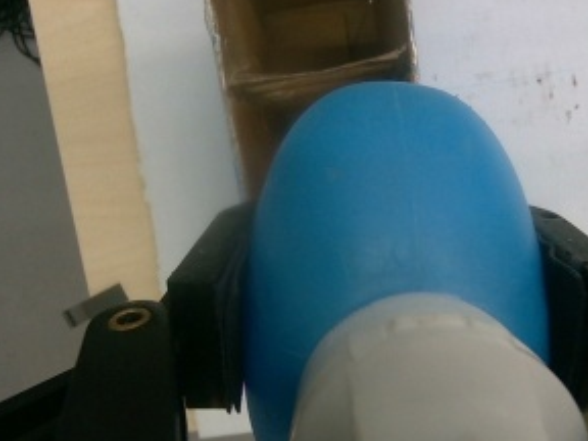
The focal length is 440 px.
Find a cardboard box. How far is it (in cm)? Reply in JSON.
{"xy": [307, 13], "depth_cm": 39.4}
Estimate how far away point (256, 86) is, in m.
0.27
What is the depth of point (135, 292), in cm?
44.4
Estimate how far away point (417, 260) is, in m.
0.07
